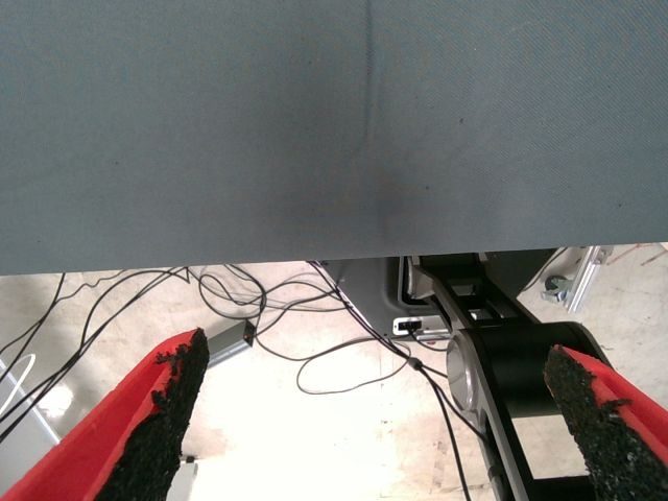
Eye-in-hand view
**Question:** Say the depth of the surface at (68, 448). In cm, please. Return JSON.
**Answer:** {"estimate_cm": 6.2}

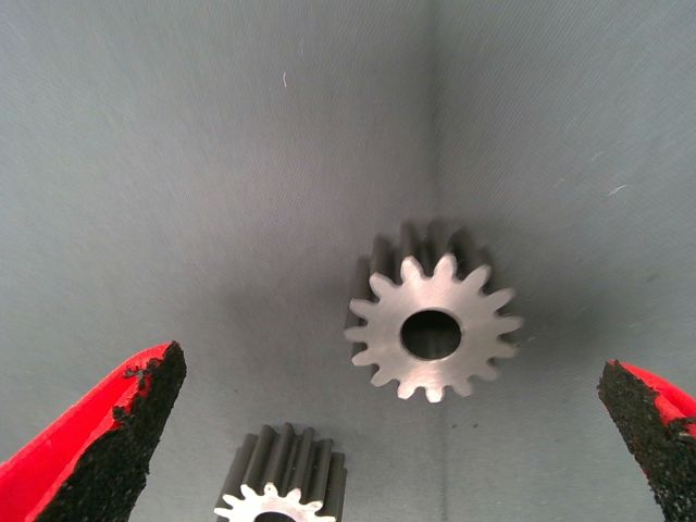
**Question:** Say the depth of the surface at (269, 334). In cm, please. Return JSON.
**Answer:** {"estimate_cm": 13.0}

